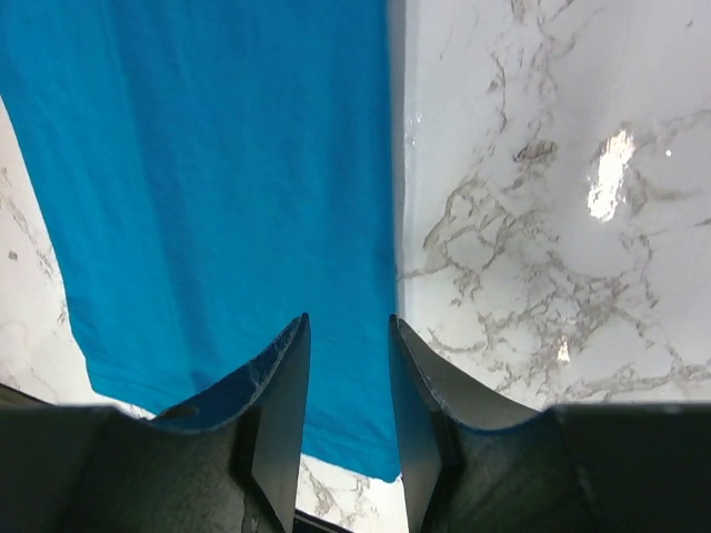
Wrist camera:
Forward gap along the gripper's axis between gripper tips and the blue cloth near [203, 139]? About 3.4 in.
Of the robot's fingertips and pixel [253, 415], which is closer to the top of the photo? The robot's fingertips.
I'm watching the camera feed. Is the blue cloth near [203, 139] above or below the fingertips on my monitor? Above.
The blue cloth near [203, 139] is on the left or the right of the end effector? Left.
